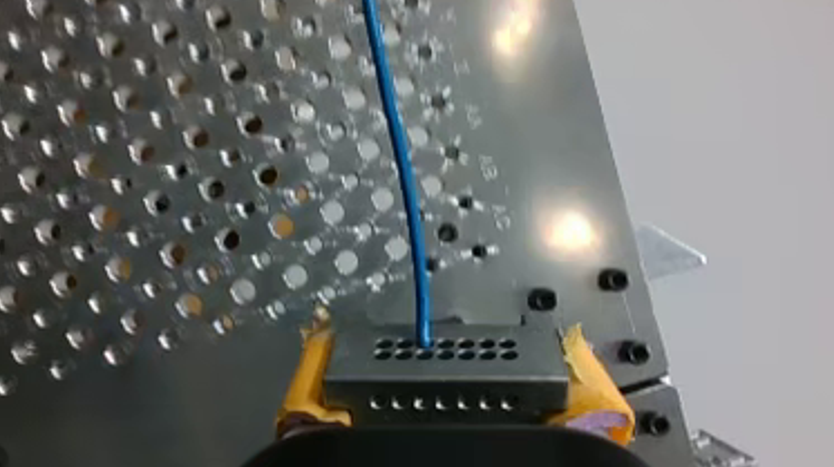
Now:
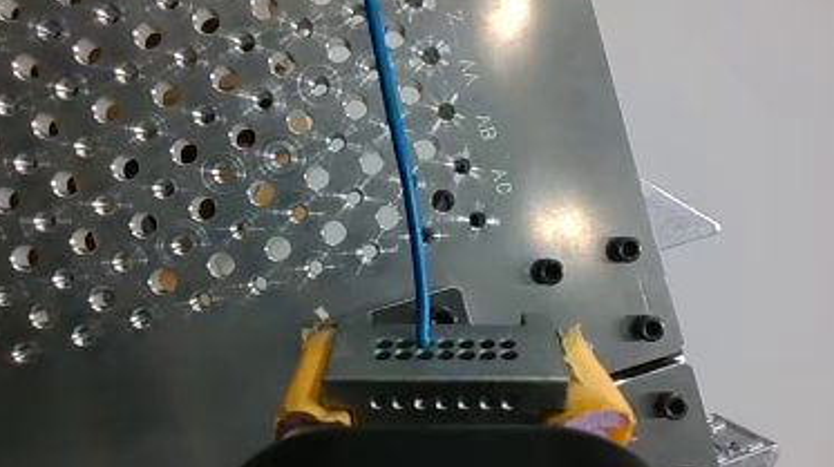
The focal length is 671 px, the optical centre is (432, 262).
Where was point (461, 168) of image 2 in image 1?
[464, 204]
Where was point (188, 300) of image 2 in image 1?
[213, 323]
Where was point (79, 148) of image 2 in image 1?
[115, 184]
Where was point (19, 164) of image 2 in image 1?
[61, 198]
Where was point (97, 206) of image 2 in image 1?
[131, 237]
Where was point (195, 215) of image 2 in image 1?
[221, 245]
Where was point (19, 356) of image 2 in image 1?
[57, 372]
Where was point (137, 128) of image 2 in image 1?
[169, 166]
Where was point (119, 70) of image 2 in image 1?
[153, 113]
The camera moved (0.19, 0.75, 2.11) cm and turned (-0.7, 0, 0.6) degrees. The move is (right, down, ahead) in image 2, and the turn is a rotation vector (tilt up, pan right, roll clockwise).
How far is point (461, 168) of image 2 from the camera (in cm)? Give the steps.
Same point in image 1: (464, 204)
Lens distortion: small
Corrected for the turn = (464, 204) rotated by (0.7, 0, -0.6) degrees = (463, 195)
Parallax in y = 195 − 168 = 27 px
Pixels from centre = 195 − 262 = -67 px
Depth = (focal length × move down − pixels from centre × move ahead) / parallax = (671 × 0.75 − (-67) × 2.11) / 27 = (503.25 − (-141.37)) / 27 = 644.62 / 27 = 23.9 cm
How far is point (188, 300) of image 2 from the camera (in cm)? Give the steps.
Same point in image 1: (213, 323)
Lens distortion: small
Corrected for the turn = (213, 323) rotated by (0.7, 0, -0.6) degrees = (214, 317)
Parallax in x = 214 − 188 = 26 px
Pixels from centre = 214 − 432 = -218 px
Depth = (focal length × move right − pixels from centre × move ahead) / parallax = (671 × 0.19 − (-218) × 2.11) / 26 = (127.49 − (-459.98)) / 26 = 587.47 / 26 = 22.6 cm
